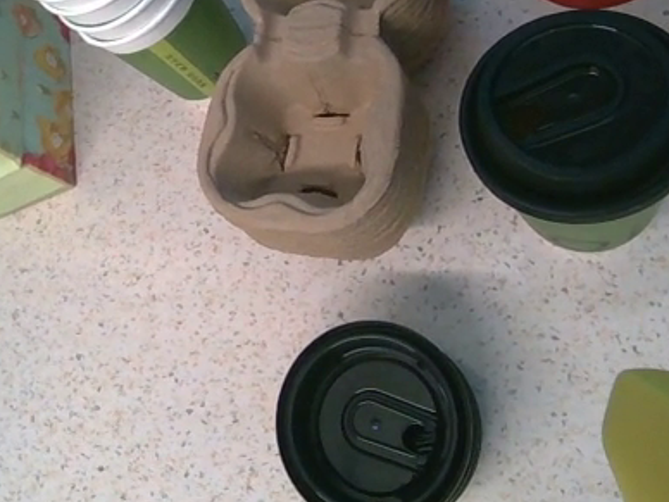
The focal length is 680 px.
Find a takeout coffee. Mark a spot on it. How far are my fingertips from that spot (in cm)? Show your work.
Where the fingertips would meet: pixel (269, 404), depth ≈ 9.3 cm
Takeout coffee: pixel (587, 125), depth ≈ 24.6 cm
Forward = object depth - fingertip depth = 24.6 - 9.3 = 15.3 cm
Right of the fingertips ≈ 11.9 cm
Down from the fingertips ≈ -4.5 cm
Total distance = sqrt(forward^2 + right^2 + down^2) = sqrt(15.3^2 + 11.9^2 + (-4.5)^2) = 19.9 cm
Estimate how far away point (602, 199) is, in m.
0.245
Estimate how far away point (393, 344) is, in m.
0.317
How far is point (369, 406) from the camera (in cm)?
32.0
